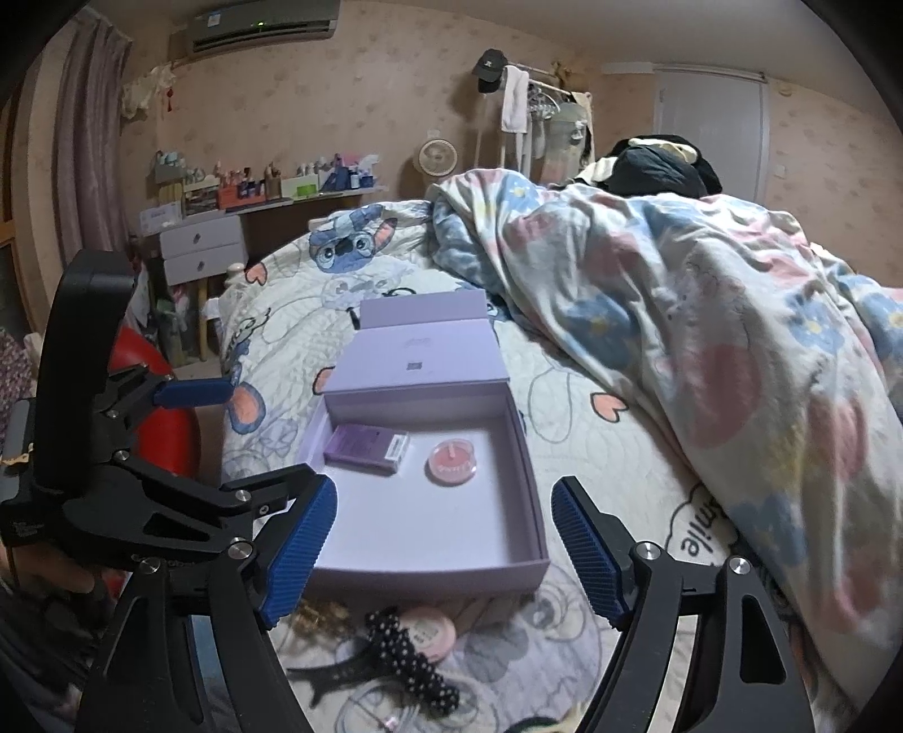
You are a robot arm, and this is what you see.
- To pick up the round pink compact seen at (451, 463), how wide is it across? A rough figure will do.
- 5 cm
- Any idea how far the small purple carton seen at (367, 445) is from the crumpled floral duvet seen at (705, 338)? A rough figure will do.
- 42 cm
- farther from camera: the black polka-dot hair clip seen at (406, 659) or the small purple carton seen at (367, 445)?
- the small purple carton
